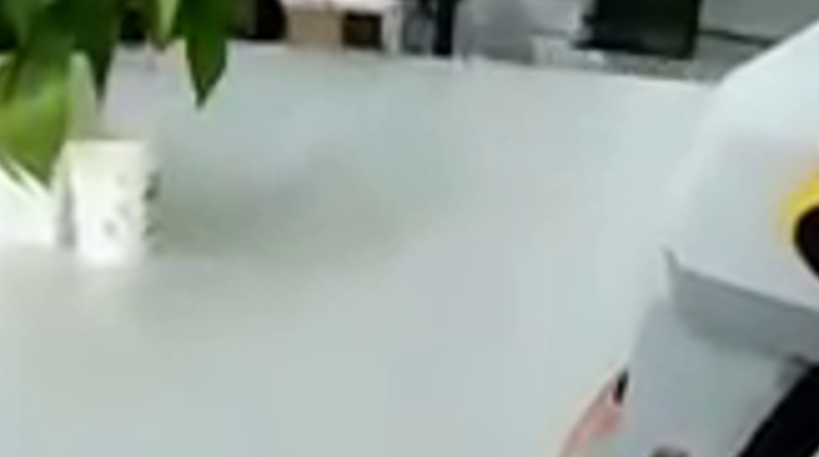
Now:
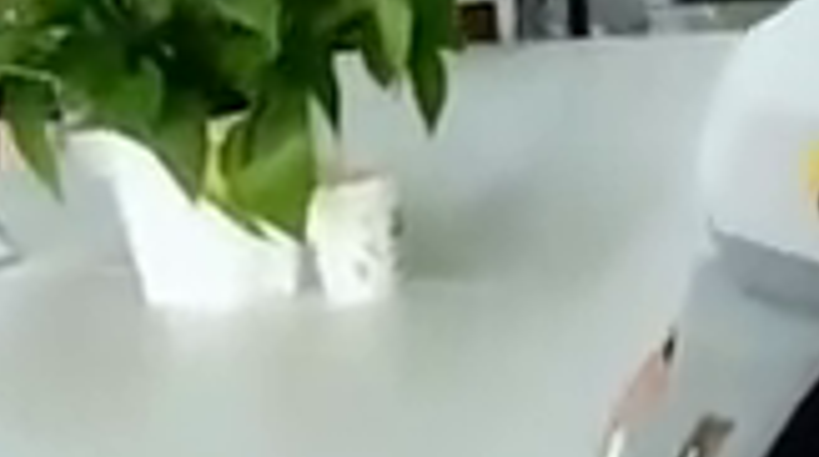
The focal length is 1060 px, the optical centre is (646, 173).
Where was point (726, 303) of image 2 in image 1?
moved
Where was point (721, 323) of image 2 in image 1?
moved
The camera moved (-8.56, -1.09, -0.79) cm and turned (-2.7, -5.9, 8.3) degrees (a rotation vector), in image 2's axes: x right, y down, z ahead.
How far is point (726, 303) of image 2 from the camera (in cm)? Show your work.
Match in image 1: it moved, so can't triangulate
Depth: about 19.2 cm
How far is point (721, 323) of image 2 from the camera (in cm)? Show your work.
Match in image 1: it moved, so can't triangulate
Depth: about 19.1 cm
